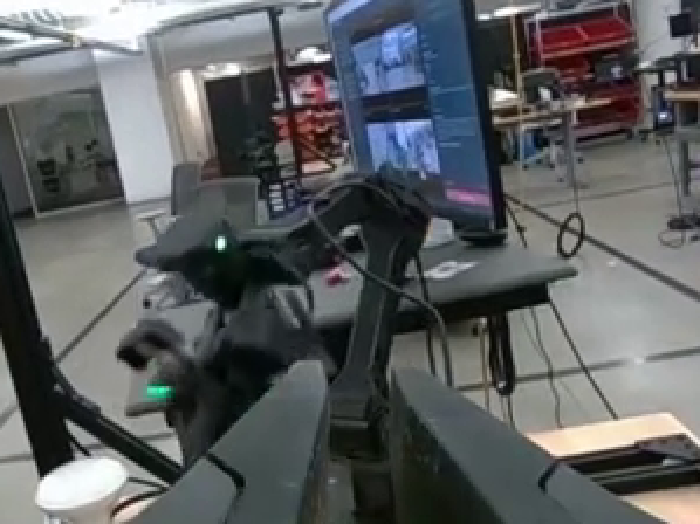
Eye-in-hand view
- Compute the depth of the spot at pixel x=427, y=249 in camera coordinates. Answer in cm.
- roughly 159.8 cm
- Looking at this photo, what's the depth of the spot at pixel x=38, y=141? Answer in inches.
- roughly 212.2 in
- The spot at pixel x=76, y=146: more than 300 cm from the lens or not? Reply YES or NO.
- YES
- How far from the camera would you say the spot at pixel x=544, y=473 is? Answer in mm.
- roughly 73 mm
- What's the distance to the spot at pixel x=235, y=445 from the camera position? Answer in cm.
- roughly 7.8 cm
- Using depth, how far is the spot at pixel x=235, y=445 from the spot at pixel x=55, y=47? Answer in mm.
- roughly 5738 mm
